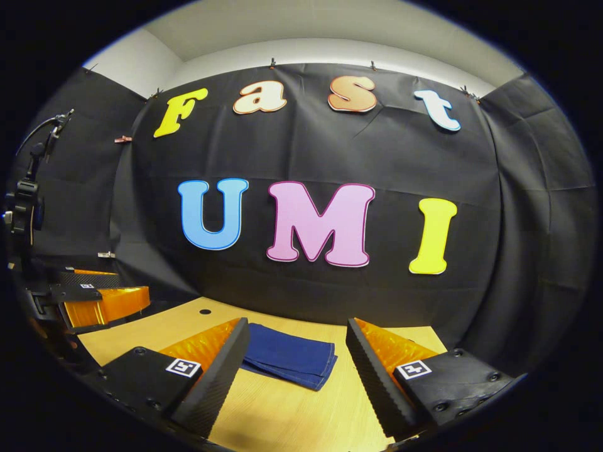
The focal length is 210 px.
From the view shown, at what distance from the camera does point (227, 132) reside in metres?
0.745

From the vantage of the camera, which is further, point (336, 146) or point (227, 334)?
point (336, 146)

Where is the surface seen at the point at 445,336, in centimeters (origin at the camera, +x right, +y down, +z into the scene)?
(65.3, 56.0, 60.2)

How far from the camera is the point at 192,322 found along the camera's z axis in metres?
0.653

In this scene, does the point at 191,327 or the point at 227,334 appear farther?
the point at 191,327

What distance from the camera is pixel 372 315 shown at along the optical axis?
2.285ft

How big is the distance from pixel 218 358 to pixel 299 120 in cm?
84.9

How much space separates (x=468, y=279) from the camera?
22.95 inches

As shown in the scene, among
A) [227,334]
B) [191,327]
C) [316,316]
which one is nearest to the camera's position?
[227,334]

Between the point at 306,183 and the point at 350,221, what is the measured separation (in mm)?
216

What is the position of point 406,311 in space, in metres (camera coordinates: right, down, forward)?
(0.424, 0.386, 0.661)

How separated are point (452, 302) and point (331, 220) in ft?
2.129

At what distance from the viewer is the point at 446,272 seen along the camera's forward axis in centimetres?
60.5

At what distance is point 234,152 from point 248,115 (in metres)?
0.207

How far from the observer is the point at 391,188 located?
64.3cm

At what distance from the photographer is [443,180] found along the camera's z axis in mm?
606

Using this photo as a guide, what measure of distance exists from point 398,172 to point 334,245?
0.377 m

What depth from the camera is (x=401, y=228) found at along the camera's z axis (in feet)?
2.071

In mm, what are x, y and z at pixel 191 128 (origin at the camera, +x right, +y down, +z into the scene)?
(-542, -555, 781)

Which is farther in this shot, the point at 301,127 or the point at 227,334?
the point at 301,127

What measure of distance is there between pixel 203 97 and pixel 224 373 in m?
1.248

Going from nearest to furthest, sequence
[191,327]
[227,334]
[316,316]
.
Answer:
1. [227,334]
2. [191,327]
3. [316,316]

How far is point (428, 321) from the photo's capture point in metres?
0.643
